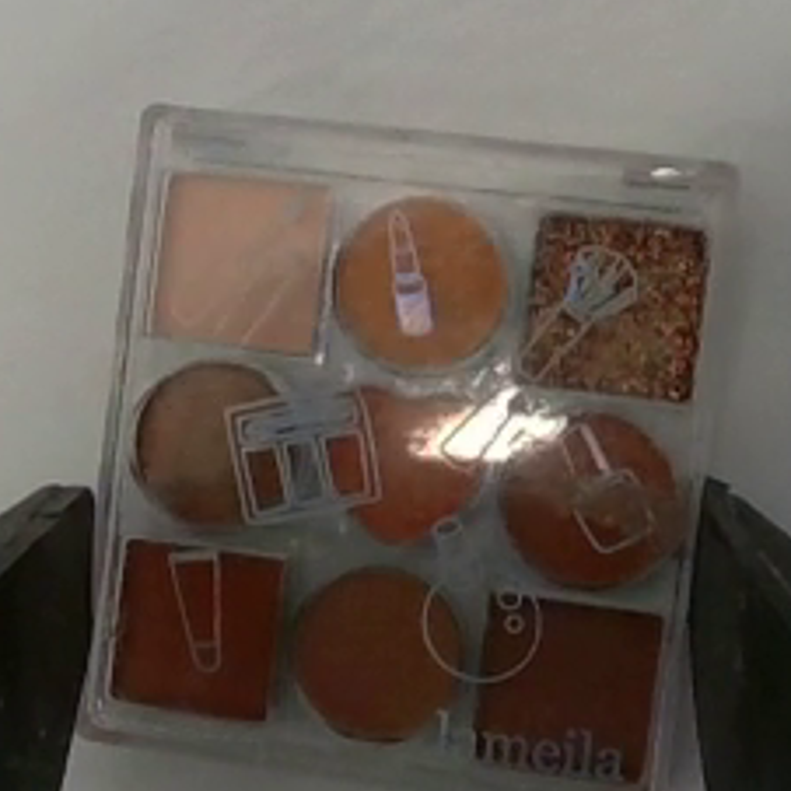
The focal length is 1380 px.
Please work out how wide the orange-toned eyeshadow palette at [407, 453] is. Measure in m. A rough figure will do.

0.06

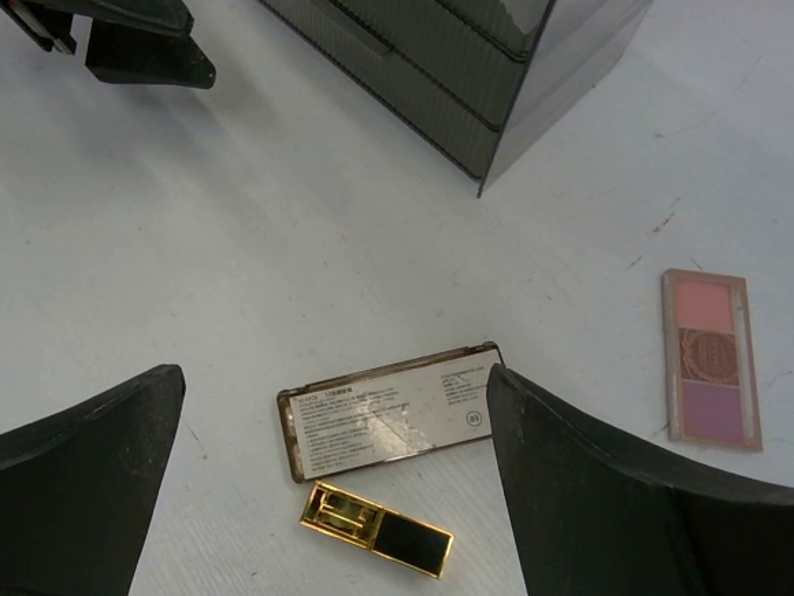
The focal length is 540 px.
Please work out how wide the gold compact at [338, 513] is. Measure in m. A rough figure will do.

0.02

